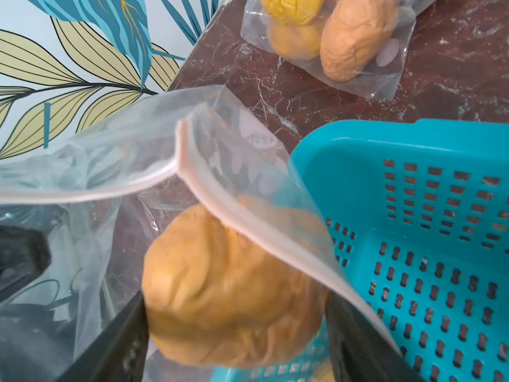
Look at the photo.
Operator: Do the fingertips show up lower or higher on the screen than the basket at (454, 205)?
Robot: lower
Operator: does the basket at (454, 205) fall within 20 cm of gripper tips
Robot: yes
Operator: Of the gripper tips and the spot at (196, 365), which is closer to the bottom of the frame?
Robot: the spot at (196, 365)
